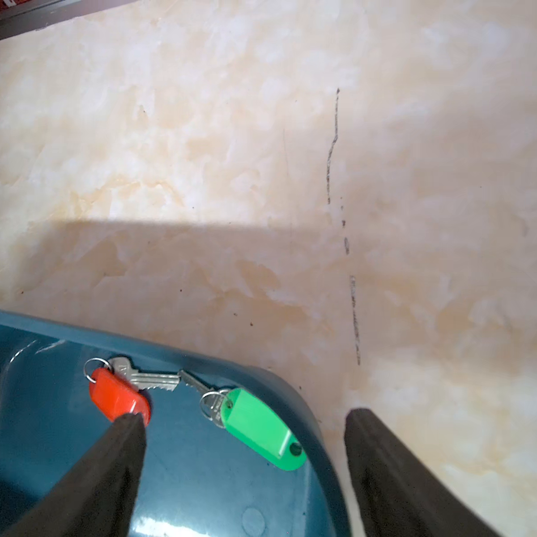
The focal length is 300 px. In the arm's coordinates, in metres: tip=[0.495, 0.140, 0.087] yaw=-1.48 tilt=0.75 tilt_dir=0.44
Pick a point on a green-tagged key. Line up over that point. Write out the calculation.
Green-tagged key: at (234, 409)
Going straight down, the gripper lands at: (283, 397)
Error right in the picture: about -0.026 m
Error up in the picture: about -0.007 m
Picture right, in the arm's axes = (cos(yaw), sin(yaw)) = (cos(-1.48), sin(-1.48)) = (0.091, -0.996)
Picture up, in the arm's axes = (-sin(yaw), cos(yaw)) = (0.996, 0.091)
Move = error right * picture right + error up * picture up = -0.026 * (0.091, -0.996) + (-0.007) * (0.996, 0.091) = (-0.009, 0.025) m
Target = tip + move = (0.495, 0.140) + (-0.009, 0.025) = (0.486, 0.165) m
Length of the move = sqrt((-0.009)^2 + 0.025^2) = 0.027 m
Lined up already (within 0.02 m)? 0.027 >= 0.02, so no
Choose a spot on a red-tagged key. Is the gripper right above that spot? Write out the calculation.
Red-tagged key: at (114, 396)
Going straight down, the gripper lands at: (283, 397)
Error right in the picture: about -0.102 m
Error up in the picture: about -0.005 m
Picture right, in the arm's axes = (cos(yaw), sin(yaw)) = (cos(-1.48), sin(-1.48)) = (0.091, -0.996)
Picture up, in the arm's axes = (-sin(yaw), cos(yaw)) = (0.996, 0.091)
Move = error right * picture right + error up * picture up = -0.102 * (0.091, -0.996) + (-0.005) * (0.996, 0.091) = (-0.014, 0.101) m
Target = tip + move = (0.495, 0.140) + (-0.014, 0.101) = (0.481, 0.241) m
Length of the move = sqrt((-0.014)^2 + 0.101^2) = 0.102 m
Lined up (within 0.02 m)? 0.102 >= 0.02, so no
